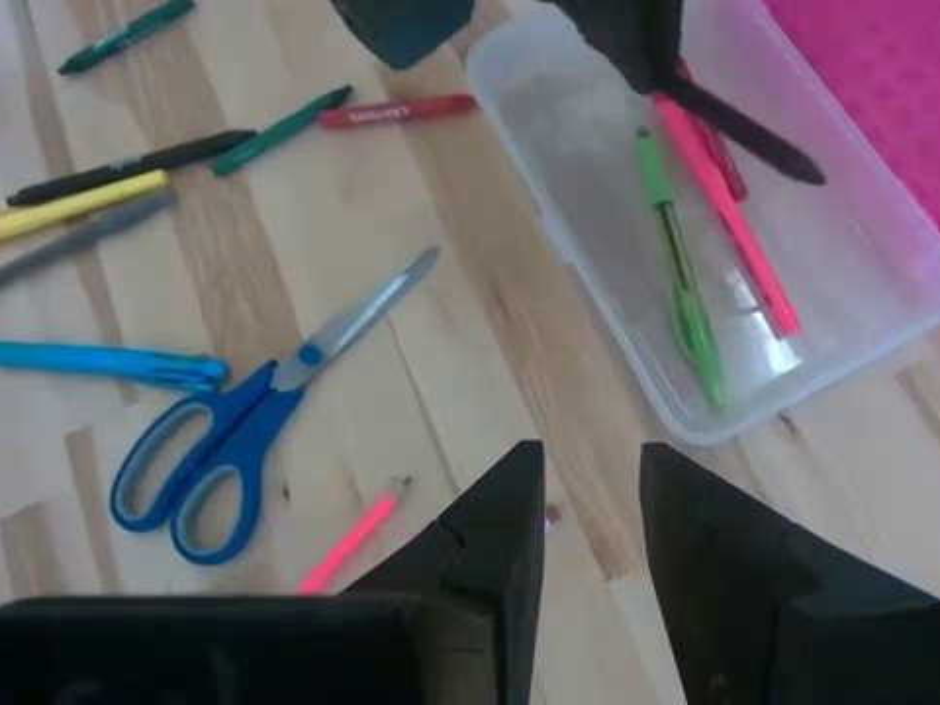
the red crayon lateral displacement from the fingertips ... Left by 9.5 cm
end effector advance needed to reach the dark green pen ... 26.5 cm
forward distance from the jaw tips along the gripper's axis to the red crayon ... 26.2 cm
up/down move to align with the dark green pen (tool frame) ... Up by 5.2 cm
